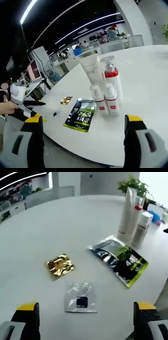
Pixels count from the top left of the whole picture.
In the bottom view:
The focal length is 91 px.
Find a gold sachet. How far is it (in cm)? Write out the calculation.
Location: (60, 266)
Edges: (50, 271), (70, 260)
Size in the image = sqrt((70 - 50)^2 + (271 - 260)^2) = 23 px
Real size ≈ 6.0 cm
Depth = focal length * real size / size in the image = 91 * 6.0 / 23 = 23.7 cm
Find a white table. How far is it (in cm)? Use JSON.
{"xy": [24, 237], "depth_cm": 32.3}
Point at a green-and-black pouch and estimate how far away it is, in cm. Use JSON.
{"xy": [120, 259], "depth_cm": 23.0}
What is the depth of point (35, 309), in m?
0.08
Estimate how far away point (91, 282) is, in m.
0.20
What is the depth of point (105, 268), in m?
0.22
